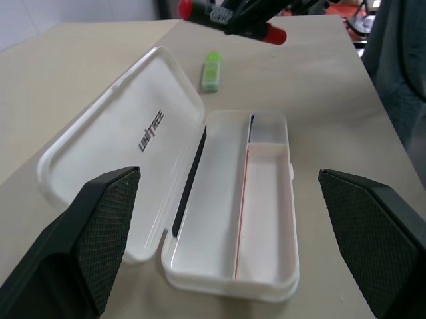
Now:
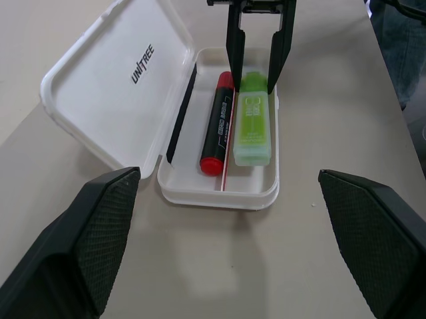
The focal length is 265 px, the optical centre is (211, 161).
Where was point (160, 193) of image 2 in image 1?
[163, 275]
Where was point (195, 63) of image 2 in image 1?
[205, 126]
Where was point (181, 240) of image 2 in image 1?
out of view
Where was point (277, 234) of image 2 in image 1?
out of view
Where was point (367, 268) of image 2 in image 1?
on the gripper
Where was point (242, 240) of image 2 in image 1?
out of view
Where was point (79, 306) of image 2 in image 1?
on the gripper
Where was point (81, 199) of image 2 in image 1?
on the gripper
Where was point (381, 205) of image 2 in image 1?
on the gripper
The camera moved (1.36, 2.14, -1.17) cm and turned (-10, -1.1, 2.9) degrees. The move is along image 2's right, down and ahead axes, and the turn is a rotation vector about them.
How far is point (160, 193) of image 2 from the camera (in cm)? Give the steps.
Match in image 1: (163, 275)
Lens distortion: small
With the camera's turn undone = (163, 275) rotated by (10, 1.1, -2.9) degrees = (175, 225)
Parallax in y = 225 − 193 = 32 px
Pixels from centre = 225 − 161 = 64 px
Depth = (focal length × move down − pixels from centre × move ahead) / parallax = (265 × 2.14 − 64 × (-1.17)) / 32 = (567.1 − (-74.88)) / 32 = 641.98 / 32 = 20.1 cm
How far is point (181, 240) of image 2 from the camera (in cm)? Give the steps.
Match in image 1: out of view, so can't triangulate
Depth by eye ≈ 18.0 cm
